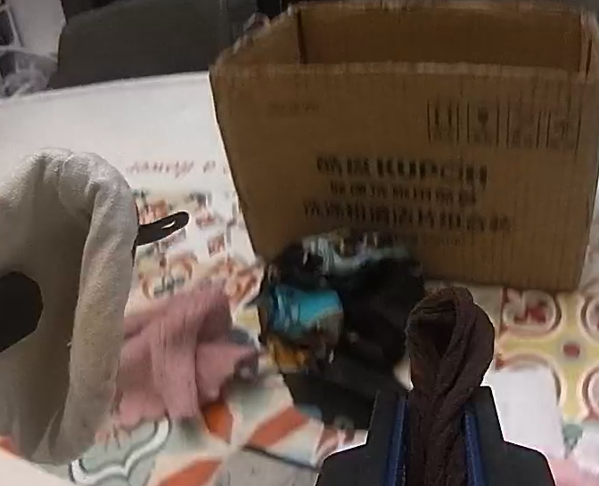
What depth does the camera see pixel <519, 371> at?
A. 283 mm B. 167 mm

A

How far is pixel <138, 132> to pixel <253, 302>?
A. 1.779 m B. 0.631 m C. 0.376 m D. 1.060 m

C

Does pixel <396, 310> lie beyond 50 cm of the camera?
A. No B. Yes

A

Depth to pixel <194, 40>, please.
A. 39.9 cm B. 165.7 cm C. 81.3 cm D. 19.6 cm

C

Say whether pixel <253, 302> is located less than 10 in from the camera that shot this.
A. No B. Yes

A

